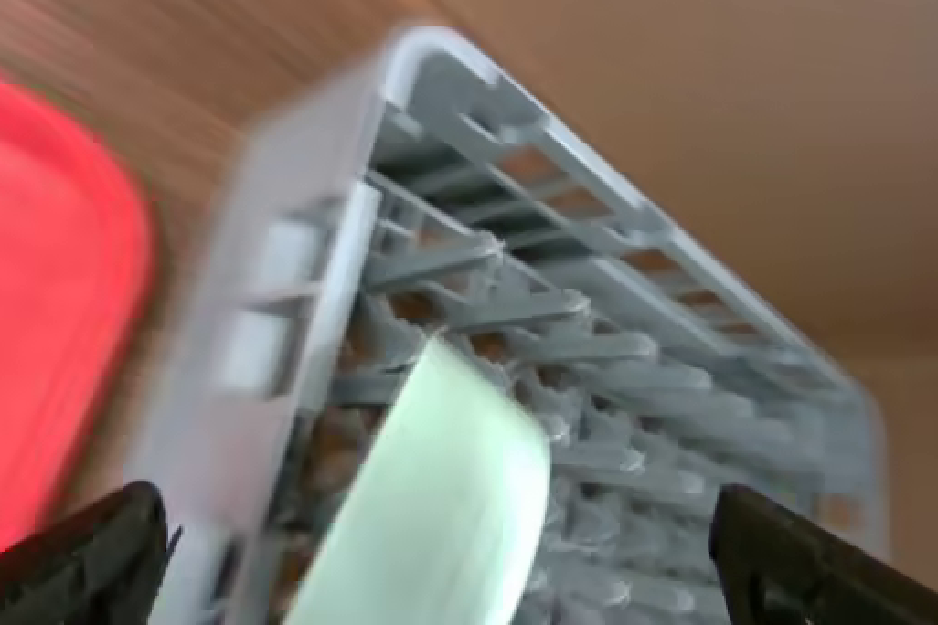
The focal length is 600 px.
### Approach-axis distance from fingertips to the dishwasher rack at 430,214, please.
The dishwasher rack at 430,214 is 8.6 in ahead.

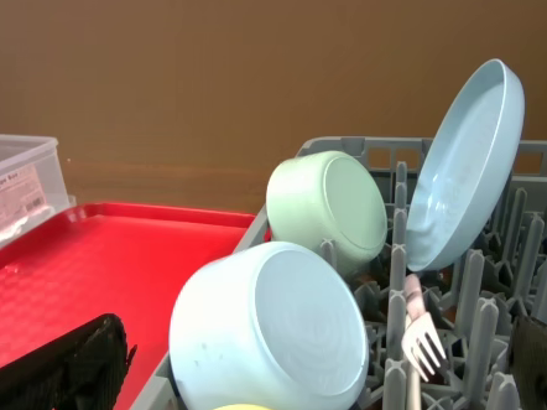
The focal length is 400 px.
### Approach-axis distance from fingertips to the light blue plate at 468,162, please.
The light blue plate at 468,162 is 11.2 in ahead.

